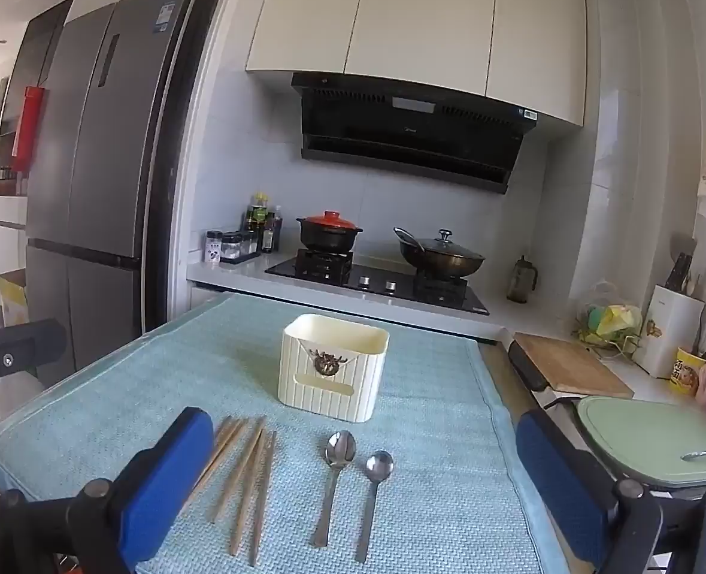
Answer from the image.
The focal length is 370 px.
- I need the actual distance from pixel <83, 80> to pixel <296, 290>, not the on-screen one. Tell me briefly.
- Straight-line distance, pixel <83, 80> to pixel <296, 290>: 127.3 cm.
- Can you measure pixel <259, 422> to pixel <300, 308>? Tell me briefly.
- The estimated distance from pixel <300, 308> to pixel <259, 422> is 57.3 cm.
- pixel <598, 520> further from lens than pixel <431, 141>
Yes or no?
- No
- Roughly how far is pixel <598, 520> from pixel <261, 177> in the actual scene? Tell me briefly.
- Between pixel <598, 520> and pixel <261, 177>, the distance is 171.5 cm.
